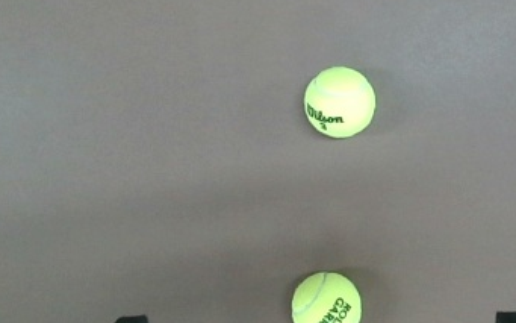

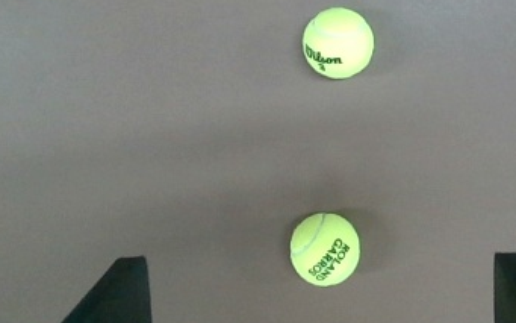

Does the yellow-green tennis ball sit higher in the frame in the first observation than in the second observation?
no

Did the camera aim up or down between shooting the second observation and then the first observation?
up

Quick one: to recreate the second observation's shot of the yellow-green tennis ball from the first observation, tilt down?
yes

